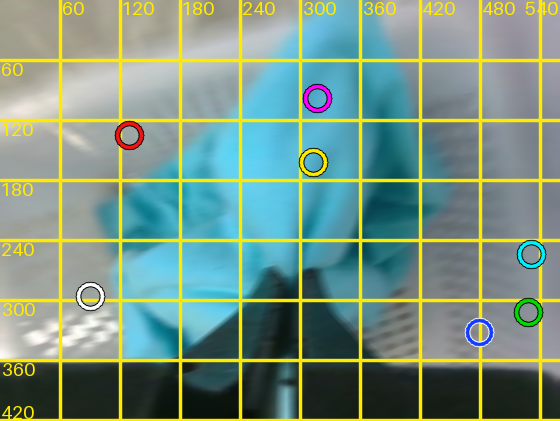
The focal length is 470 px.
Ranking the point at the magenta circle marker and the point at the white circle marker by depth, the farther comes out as the point at the white circle marker.
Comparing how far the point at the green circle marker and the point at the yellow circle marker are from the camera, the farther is the point at the green circle marker.
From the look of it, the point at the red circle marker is 26.4 cm from the camera.
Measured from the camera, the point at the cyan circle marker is 24.7 cm away.
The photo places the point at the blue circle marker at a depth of 29.9 cm.
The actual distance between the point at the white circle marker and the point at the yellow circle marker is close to 19.4 cm.
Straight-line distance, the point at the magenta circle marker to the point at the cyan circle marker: 17.7 cm.
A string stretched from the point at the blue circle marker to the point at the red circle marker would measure 24.7 cm.
